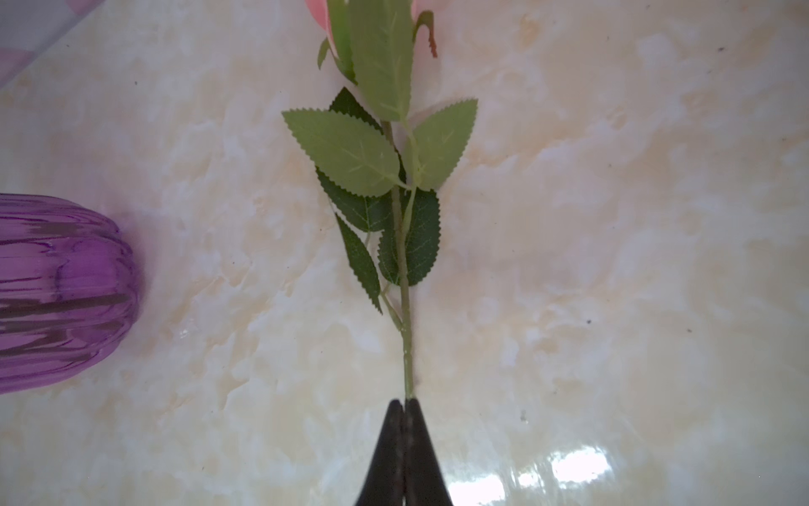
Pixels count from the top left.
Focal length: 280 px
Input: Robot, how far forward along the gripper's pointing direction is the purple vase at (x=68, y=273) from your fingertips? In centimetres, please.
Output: ~7 centimetres.
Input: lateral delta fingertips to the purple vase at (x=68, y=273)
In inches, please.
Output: 7 inches to the left.
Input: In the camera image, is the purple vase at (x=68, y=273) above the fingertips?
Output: Yes.
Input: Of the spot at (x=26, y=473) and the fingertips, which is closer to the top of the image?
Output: The fingertips.
